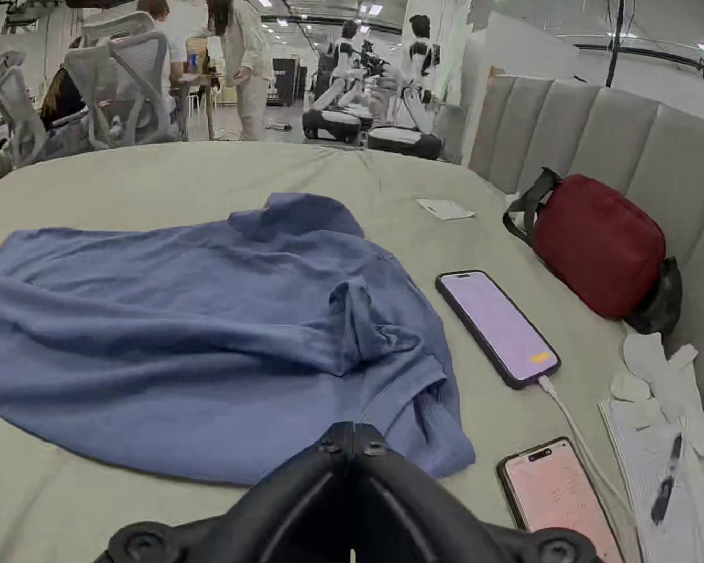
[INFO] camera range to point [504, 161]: 28.6 in
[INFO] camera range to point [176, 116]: 48.8 in
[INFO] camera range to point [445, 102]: 111.2 in
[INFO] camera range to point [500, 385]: 9.2 in
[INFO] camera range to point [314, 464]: 3.0 in
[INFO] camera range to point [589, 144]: 16.8 in
